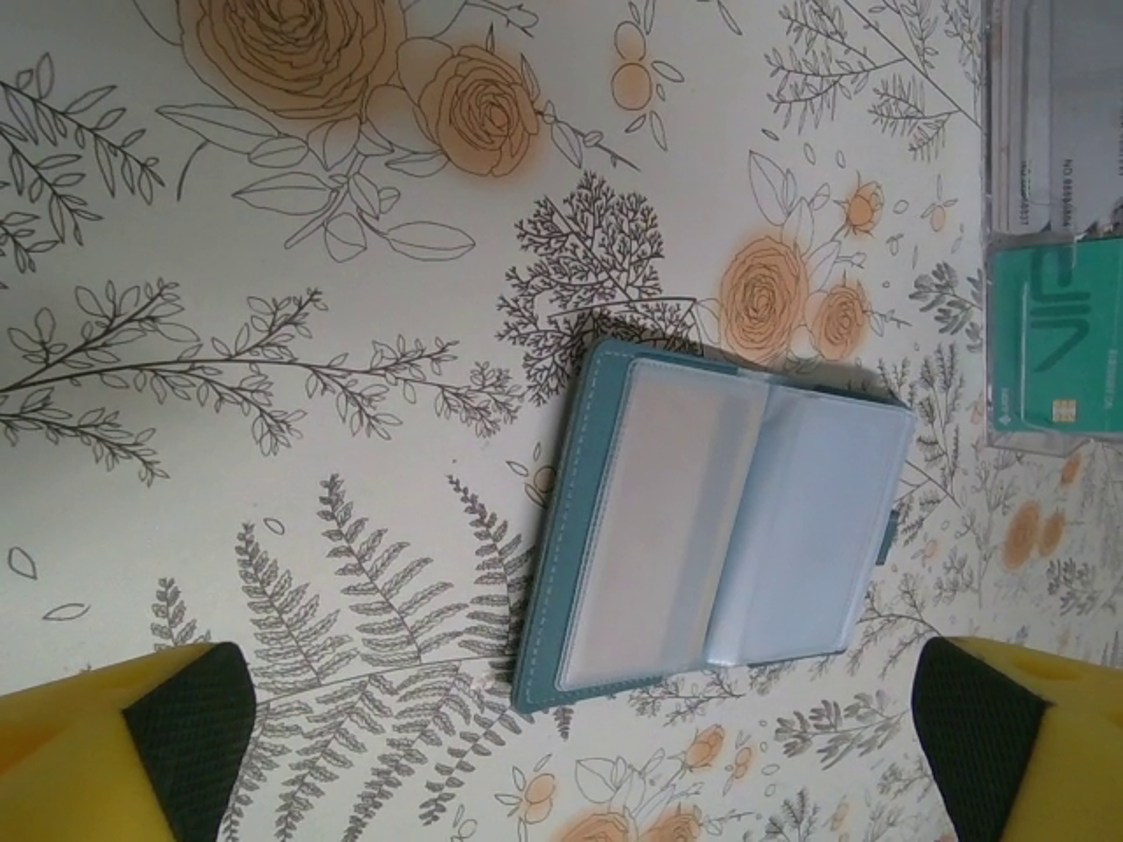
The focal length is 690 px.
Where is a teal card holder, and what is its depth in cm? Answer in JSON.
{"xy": [664, 535], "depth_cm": 19.9}
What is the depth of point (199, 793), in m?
0.08
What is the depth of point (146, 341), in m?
0.12
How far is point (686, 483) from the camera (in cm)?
19.8
